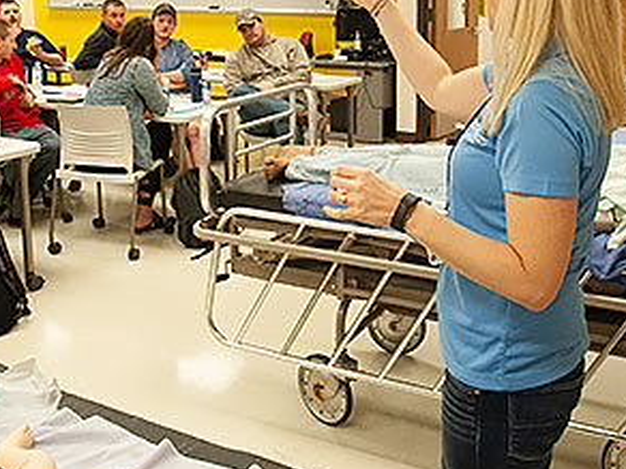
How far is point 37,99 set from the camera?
21.1ft

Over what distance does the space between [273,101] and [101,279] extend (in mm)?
2186

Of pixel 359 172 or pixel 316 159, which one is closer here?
pixel 359 172

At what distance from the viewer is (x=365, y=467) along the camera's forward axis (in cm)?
314

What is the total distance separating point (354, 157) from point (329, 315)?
119cm

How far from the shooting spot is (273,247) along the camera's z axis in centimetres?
306

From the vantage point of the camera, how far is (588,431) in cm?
258

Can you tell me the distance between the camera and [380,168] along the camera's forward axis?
11.1 feet

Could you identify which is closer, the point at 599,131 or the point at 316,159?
the point at 599,131

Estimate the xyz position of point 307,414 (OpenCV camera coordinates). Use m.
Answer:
(-0.02, 0.65, 3.51)

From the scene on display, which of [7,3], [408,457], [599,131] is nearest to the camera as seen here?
[599,131]

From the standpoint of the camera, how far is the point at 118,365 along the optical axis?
397 centimetres

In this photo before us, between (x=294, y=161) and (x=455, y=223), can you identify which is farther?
(x=294, y=161)

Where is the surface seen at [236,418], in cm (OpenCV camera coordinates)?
(-27, 66, 349)

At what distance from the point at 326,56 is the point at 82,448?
7.78 metres

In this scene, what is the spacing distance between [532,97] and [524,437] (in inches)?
23.8

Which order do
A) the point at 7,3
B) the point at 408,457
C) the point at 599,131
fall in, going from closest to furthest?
the point at 599,131
the point at 408,457
the point at 7,3

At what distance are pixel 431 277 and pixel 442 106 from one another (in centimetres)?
79

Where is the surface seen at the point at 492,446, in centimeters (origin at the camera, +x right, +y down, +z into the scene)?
(32, 37, 169)

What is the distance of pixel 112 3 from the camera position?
24.2ft

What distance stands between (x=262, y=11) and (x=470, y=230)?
8.61 metres

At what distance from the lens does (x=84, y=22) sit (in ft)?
37.3

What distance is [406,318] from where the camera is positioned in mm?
4049
